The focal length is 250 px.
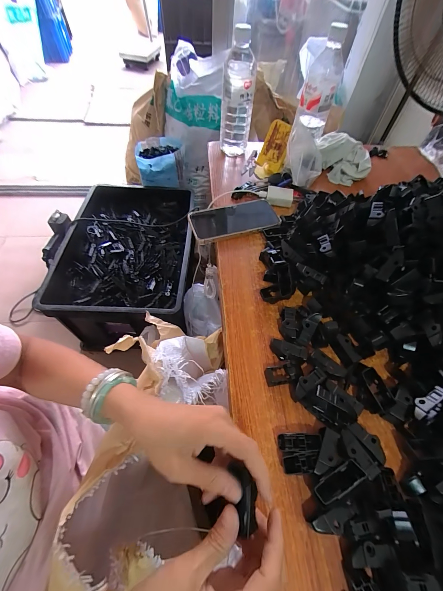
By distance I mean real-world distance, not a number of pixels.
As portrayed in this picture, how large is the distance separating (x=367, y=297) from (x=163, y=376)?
294mm

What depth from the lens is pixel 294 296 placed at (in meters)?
0.389

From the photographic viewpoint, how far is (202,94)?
99.9 centimetres

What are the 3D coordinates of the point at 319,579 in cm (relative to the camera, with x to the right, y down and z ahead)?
(8.9, 25.7, 20.8)

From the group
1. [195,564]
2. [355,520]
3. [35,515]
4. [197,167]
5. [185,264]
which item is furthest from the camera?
[197,167]

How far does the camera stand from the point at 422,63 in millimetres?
1007

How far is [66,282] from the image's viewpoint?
0.793 metres

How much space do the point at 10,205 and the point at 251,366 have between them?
1744 mm

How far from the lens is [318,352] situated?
12.41 inches

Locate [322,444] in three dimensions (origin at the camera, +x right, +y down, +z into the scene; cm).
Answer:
(10.8, 16.1, 25.3)

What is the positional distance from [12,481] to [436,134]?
103.8cm

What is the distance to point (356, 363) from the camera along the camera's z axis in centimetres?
30.9

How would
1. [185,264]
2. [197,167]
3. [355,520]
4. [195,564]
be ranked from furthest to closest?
[197,167], [185,264], [355,520], [195,564]

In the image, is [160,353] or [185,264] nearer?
[160,353]

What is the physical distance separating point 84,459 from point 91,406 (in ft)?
0.495

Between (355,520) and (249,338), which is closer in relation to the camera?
(355,520)

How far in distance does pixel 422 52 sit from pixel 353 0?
331 millimetres

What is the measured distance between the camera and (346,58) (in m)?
1.280

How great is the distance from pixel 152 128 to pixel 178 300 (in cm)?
87.3

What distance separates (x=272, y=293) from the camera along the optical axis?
385 mm

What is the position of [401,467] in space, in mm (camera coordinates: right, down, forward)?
(202, 193, 263)

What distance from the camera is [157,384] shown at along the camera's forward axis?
29.9 centimetres

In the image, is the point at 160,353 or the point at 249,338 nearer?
the point at 160,353
